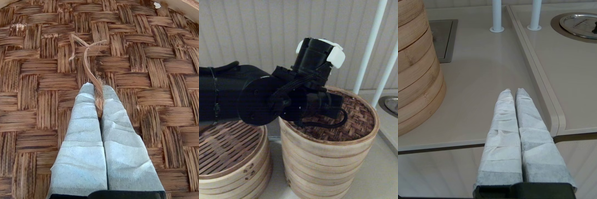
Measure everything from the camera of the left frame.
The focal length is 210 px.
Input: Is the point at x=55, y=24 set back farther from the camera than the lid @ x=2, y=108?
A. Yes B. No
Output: A
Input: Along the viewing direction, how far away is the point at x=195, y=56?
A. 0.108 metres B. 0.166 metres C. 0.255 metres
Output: B
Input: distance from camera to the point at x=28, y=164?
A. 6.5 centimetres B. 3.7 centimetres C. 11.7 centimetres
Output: C
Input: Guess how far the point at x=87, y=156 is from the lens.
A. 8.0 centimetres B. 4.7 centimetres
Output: A
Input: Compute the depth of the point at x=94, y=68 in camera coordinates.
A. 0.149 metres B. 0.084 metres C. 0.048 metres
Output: A
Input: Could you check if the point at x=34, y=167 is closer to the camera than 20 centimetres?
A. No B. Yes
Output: B
